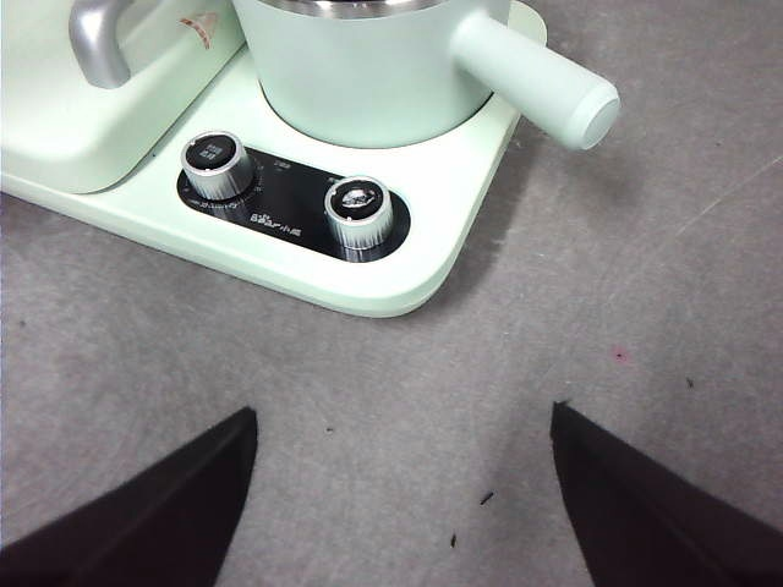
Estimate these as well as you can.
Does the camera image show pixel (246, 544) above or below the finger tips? below
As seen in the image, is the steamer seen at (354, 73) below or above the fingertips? above
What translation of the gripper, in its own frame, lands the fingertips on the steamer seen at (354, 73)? left: 2.4cm / up: 7.4cm / forward: 19.2cm
